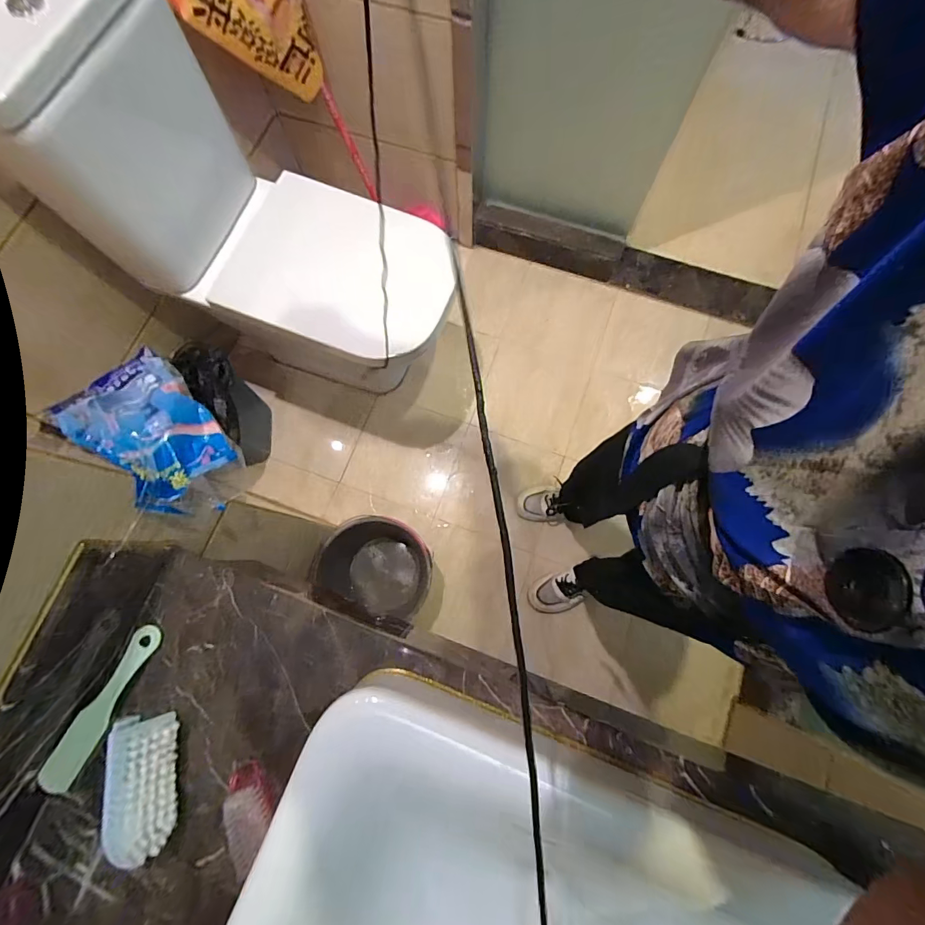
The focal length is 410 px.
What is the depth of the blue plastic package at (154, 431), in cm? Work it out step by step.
Opposite edges: (79, 391), (187, 512)
True size across the view ≈ 19.9 cm
Size in the image = √((187 - 79)² + (512 - 391)²) = 162 px
Distance from the camera = focal length × true size / size in the image = 410 × 19.9 / 162 = 50.4 cm
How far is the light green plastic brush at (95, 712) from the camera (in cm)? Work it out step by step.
Opposite edges: (156, 625), (45, 793)
True size across the view ≈ 21.9 cm
Size in the image = √((156 - 45)² + (793 - 625)²) = 201 px
Distance from the camera = focal length × true size / size in the image = 410 × 21.9 / 201 = 44.7 cm
